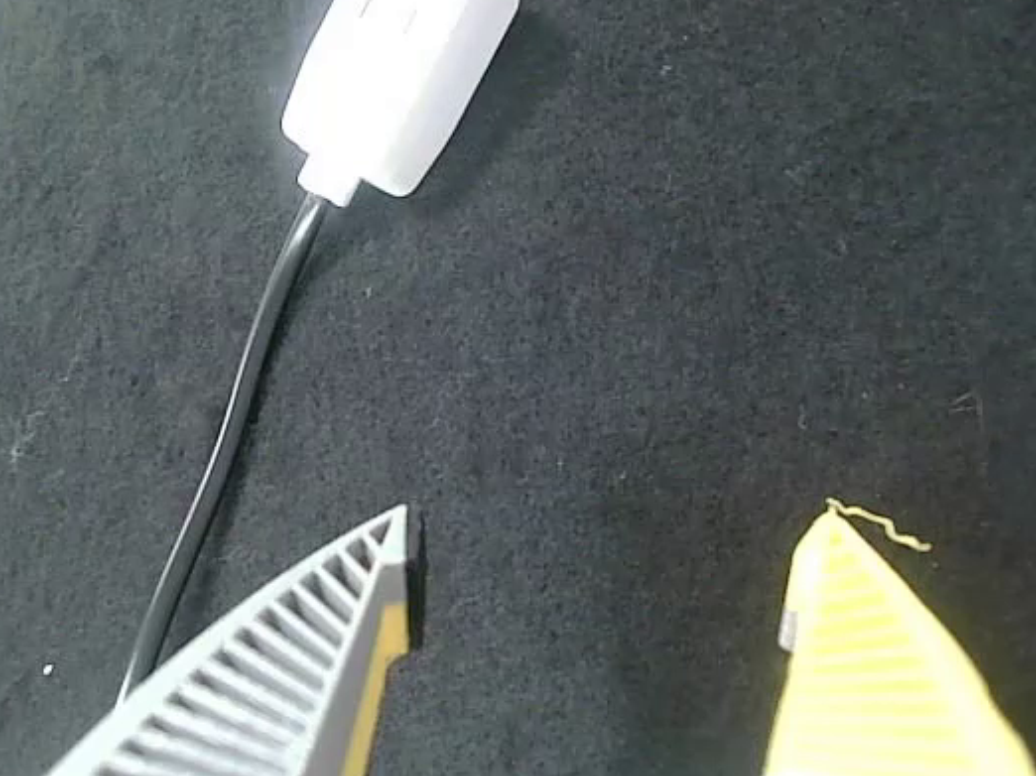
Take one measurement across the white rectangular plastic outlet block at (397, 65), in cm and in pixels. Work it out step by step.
Real span ~ 3.4 cm
Opposite edges: (322, 26), (468, 102)
Span in pixels = sqrt((468 - 322)**2 + (102 - 26)**2) = 165 px
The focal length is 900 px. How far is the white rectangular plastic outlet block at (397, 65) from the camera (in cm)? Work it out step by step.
Distance = focal length * real span / span in pixels = 900 * 3.4 / 165 = 18.5 cm
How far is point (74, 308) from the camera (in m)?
0.221
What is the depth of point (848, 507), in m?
0.146
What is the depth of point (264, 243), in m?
0.205
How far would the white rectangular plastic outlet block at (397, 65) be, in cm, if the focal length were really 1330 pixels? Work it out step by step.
Distance = focal length * real span / span in pixels = 1330 * 3.4 / 165 = 27.4 cm
